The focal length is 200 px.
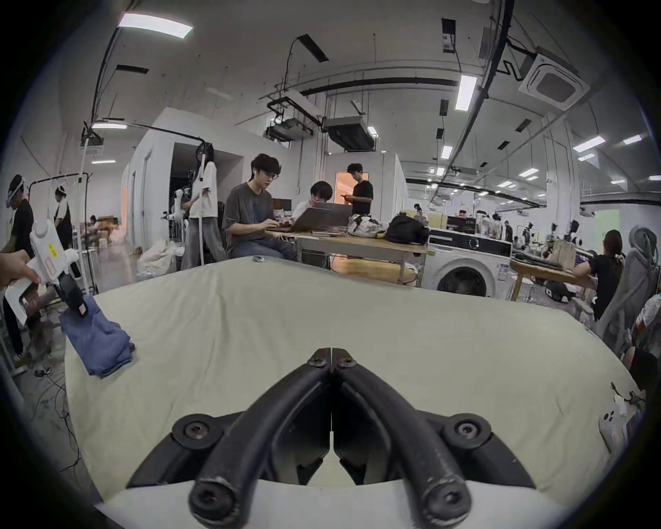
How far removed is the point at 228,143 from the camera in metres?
3.68

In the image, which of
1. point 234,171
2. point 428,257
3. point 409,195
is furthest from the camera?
point 409,195

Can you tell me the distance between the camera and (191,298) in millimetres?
520

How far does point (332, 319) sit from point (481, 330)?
1.541ft

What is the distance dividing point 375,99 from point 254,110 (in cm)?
383.6

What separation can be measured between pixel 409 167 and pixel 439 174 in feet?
4.19

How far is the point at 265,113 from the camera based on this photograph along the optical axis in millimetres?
4517

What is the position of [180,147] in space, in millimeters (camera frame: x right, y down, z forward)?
(-3113, -2422, 2781)

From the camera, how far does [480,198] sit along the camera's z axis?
5.95 meters

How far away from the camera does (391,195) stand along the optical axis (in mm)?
5613

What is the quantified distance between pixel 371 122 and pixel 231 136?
204.12 inches

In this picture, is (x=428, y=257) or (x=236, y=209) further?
(x=236, y=209)

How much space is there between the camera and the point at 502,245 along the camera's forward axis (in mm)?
895

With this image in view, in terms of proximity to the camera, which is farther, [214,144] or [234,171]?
[234,171]

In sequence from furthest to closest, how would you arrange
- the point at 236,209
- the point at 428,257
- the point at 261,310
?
1. the point at 236,209
2. the point at 428,257
3. the point at 261,310

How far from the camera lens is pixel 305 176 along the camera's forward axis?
18.839 feet

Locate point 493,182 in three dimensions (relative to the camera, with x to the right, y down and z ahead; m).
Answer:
(6.697, -3.391, 5.741)

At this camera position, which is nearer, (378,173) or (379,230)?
(379,230)

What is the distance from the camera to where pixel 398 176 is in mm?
5848

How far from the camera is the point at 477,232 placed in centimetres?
107.5

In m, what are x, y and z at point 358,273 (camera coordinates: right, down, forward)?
(0.215, 0.066, 1.500)

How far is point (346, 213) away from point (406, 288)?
78.8cm

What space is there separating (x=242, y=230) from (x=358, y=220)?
82.5cm
